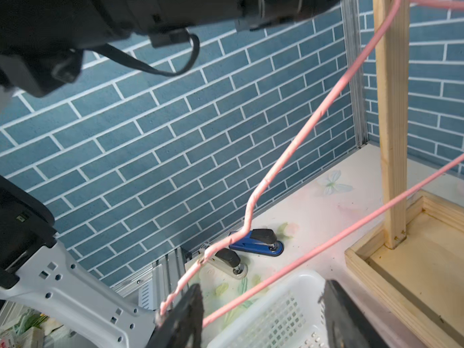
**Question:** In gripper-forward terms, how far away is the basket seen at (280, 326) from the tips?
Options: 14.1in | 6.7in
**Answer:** 6.7in

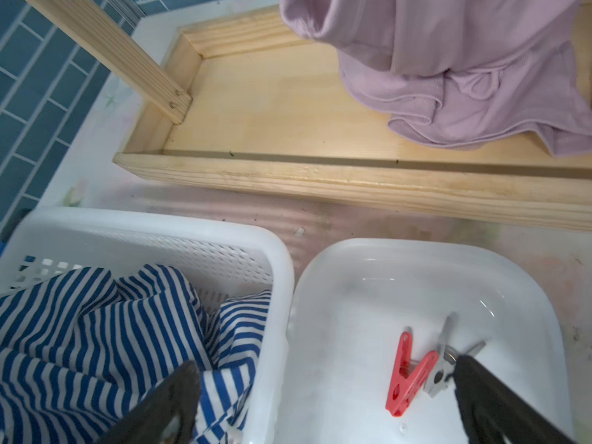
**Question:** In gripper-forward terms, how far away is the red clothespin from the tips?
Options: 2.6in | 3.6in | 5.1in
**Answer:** 2.6in

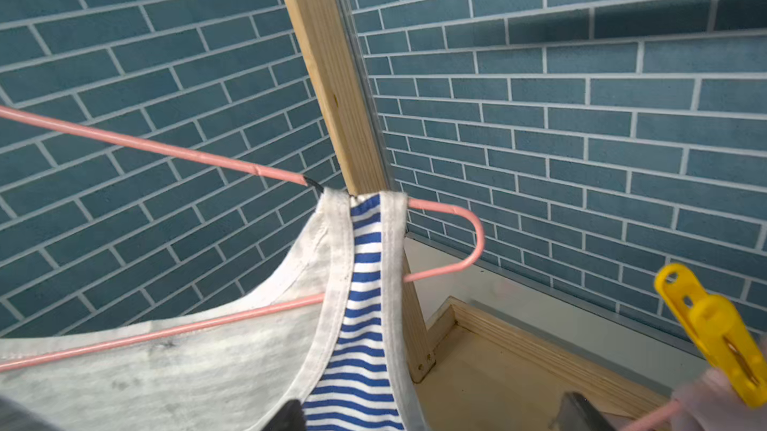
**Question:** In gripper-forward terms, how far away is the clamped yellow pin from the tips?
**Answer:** 0.9in

